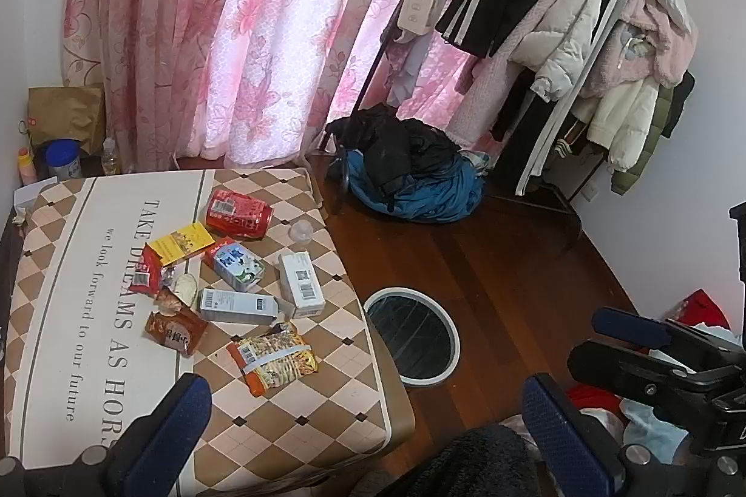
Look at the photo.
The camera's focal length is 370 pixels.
Between the paper bag and the red can, the one more in the foreground is the red can.
Between the white-rimmed bin and the blue-and-white carton at (237, 267), the one more in the foreground is the blue-and-white carton.
Between the brown wrapper and the clothes rack, the one more in the foreground is the brown wrapper.
Between the yellow packet at (179, 240) and the low checkered table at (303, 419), the one more in the foreground is the low checkered table.
Between the orange noodle packet at (275, 359) and the white box, the one more in the foreground is the orange noodle packet.
From the image, the width of the white box is estimated at 5.6 cm.
